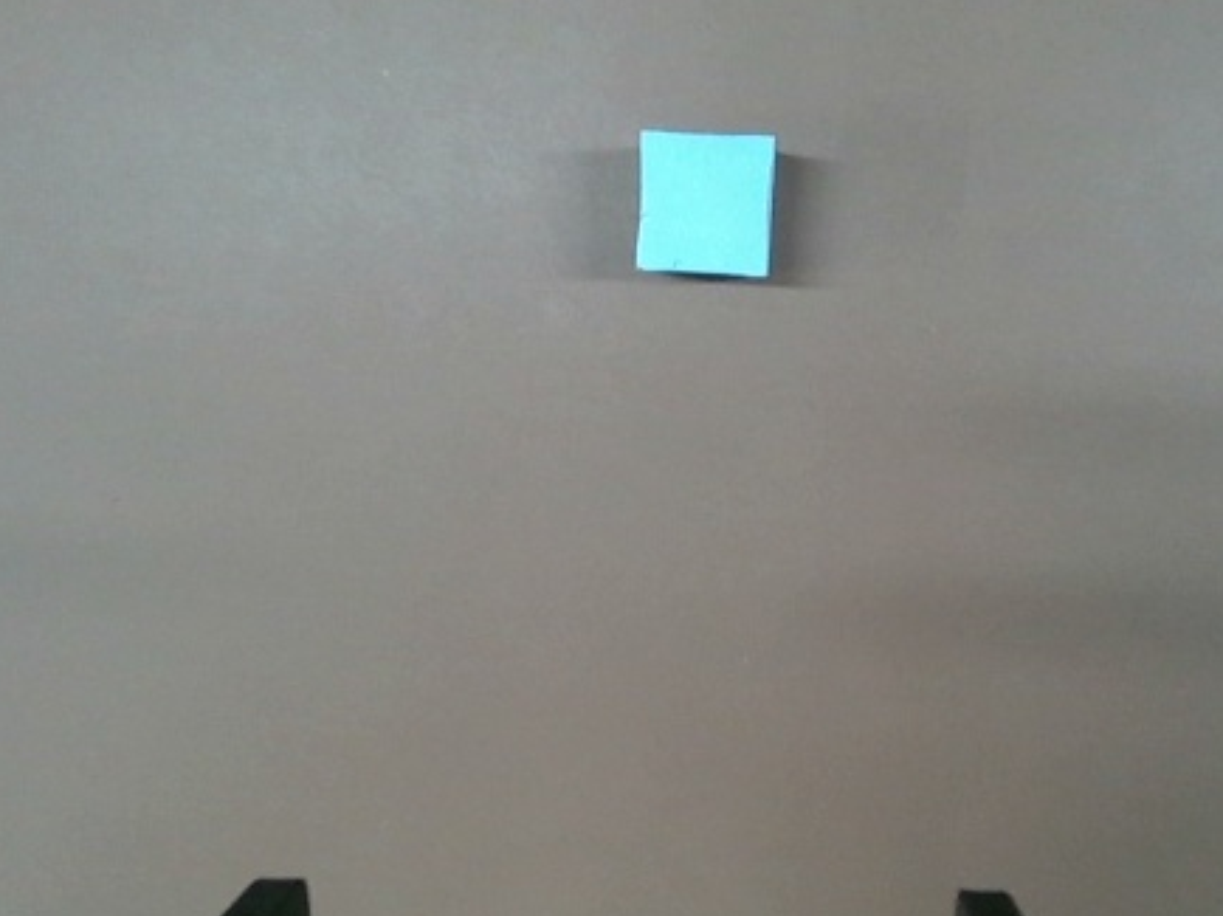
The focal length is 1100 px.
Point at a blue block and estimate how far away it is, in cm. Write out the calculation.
Location: (708, 181)
Edges: (701, 272), (708, 134)
Span in the image = √((708 - 701)² + (272 - 134)²) = 138 px
Physical span ≈ 5.8 cm
Depth = focal length · physical span / span in the image = 1100 · 5.8 / 138 = 46.2 cm
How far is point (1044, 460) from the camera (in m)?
0.548
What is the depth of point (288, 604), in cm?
59.2
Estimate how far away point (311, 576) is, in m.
0.588
